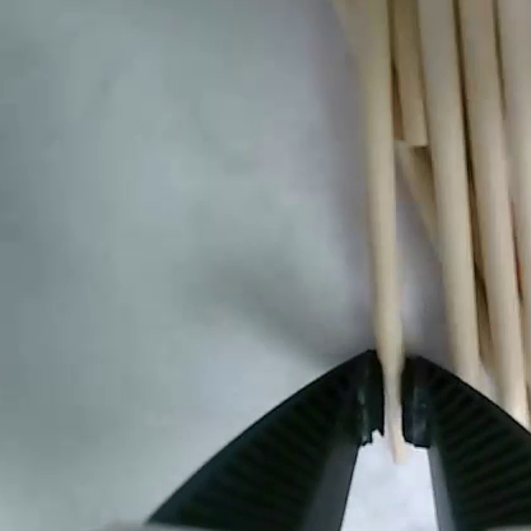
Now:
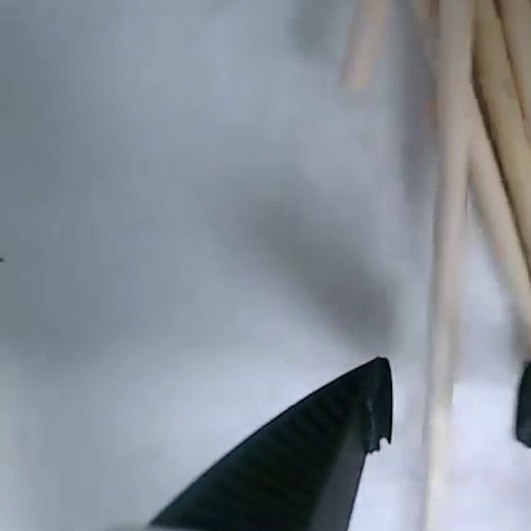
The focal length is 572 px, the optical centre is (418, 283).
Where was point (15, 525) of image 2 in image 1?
out of view
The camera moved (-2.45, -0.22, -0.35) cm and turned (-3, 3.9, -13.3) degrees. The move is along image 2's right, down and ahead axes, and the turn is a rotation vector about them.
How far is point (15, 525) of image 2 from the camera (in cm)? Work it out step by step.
Match in image 1: out of view, so can't triangulate
Depth ≈ 14.5 cm
